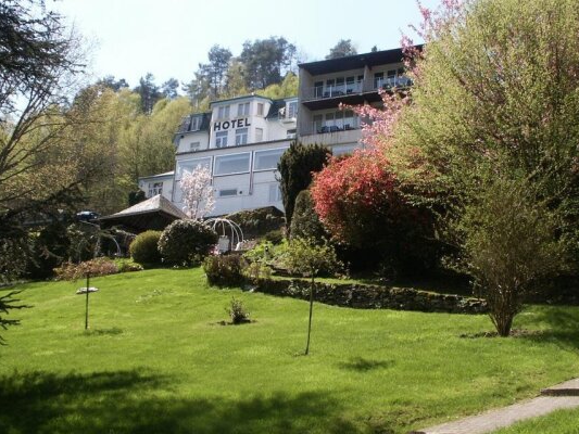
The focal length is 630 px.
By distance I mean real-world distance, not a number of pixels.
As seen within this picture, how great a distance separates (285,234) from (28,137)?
620 inches

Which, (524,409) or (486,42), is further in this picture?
(486,42)

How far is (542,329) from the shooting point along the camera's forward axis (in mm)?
11565

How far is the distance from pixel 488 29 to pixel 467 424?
1208 centimetres

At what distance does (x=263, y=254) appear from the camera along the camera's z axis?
2120 centimetres

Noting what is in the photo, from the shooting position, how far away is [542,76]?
1448 cm

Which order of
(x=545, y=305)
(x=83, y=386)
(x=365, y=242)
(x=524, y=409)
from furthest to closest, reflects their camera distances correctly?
(x=365, y=242) → (x=545, y=305) → (x=83, y=386) → (x=524, y=409)

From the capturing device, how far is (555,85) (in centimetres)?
1470

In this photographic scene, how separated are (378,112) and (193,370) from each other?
15665mm

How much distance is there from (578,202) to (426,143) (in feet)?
12.9

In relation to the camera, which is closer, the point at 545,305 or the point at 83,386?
the point at 83,386

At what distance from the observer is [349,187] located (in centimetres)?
1717

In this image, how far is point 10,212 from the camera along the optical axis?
30.2ft

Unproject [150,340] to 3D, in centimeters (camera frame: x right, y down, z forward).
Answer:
(-266, 237, 1212)

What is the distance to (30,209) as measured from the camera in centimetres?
933

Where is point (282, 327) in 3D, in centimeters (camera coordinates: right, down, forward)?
(-13, 225, 1278)

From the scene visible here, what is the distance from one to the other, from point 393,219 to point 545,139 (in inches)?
175

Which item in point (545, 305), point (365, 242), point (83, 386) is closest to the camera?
point (83, 386)

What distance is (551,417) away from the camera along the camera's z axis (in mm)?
6362

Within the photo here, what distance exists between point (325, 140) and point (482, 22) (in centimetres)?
2569

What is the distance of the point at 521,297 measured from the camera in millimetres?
10859

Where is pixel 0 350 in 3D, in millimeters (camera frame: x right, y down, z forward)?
(-5413, 2515, 11938)

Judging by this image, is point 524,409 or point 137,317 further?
point 137,317
